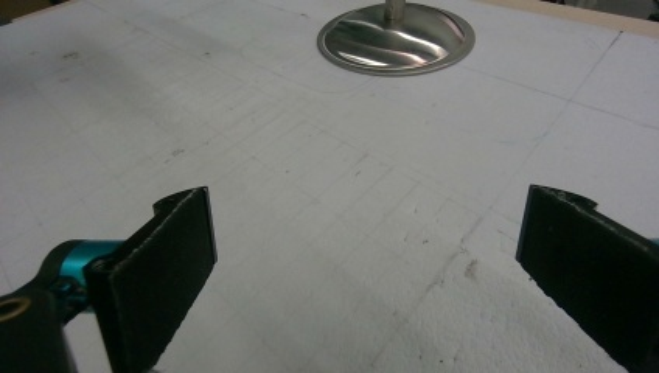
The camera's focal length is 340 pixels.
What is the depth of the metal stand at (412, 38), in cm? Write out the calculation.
Physical size ≈ 14.2 cm
Edge pixels: (319, 38), (474, 38)
Size in the image = 474 - 319 = 155 px
Depth = focal length * physical size / size in the image = 340 * 14.2 / 155 = 31.1 cm
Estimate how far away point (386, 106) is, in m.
0.25
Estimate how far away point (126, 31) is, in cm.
38.3
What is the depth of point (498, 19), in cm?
33.3
